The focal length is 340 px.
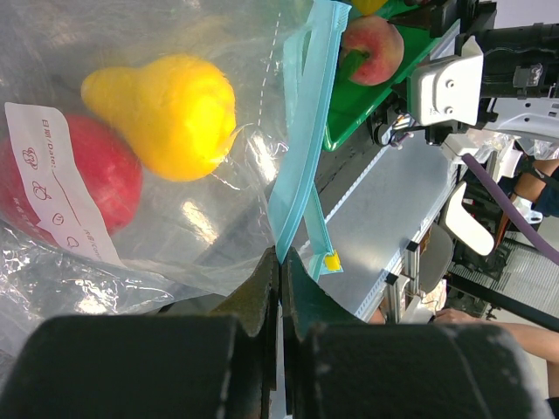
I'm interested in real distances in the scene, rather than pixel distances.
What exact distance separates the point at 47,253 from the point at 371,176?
48.6 centimetres

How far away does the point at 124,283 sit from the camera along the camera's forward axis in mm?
296

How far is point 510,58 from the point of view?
27.2 cm

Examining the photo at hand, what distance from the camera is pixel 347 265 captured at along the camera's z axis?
644 millimetres

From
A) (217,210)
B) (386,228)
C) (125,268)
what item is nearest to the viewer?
(125,268)

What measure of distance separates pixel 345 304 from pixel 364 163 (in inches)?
12.15

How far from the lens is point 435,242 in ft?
5.006

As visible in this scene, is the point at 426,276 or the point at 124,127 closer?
the point at 124,127

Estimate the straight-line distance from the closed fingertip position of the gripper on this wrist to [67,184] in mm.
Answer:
116

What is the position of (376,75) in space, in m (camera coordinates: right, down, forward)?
(0.103, -0.152, 0.382)

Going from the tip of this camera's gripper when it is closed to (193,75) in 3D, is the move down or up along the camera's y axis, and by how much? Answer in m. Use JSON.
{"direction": "up", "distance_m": 0.091}

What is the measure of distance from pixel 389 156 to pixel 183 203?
43.2 centimetres

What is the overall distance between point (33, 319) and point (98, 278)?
0.162 feet

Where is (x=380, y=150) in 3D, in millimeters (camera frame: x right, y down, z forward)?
(164, -104, 586)

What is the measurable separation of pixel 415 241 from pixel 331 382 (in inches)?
38.81

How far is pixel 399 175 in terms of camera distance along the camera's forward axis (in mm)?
696

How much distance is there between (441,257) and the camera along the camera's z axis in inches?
58.28

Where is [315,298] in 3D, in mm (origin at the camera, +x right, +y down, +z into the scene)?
(8, 23, 91)

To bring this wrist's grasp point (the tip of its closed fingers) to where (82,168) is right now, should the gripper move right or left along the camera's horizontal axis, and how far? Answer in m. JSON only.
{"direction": "left", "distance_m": 0.104}

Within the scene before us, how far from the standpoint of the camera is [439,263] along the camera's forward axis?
1464 millimetres

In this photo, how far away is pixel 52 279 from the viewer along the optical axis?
0.823 ft

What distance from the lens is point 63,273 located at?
25.5 centimetres

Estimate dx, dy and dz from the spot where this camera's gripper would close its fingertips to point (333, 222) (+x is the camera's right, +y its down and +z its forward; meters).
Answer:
(0.079, -0.001, 0.397)

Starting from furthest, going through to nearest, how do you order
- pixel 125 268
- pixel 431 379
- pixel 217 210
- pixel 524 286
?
pixel 524 286 > pixel 217 210 > pixel 125 268 > pixel 431 379

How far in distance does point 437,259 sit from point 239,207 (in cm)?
132.7

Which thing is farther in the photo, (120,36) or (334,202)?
(334,202)

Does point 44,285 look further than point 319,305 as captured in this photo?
Yes
